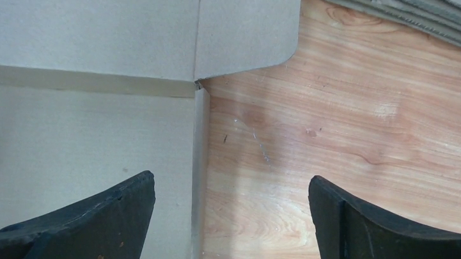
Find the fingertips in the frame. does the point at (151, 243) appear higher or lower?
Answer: lower
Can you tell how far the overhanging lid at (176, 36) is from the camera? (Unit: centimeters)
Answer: 15.7 cm
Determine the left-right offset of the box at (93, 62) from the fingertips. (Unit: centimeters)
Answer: 8.0 cm to the left
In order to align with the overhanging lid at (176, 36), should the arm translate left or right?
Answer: left
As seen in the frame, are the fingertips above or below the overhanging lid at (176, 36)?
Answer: below
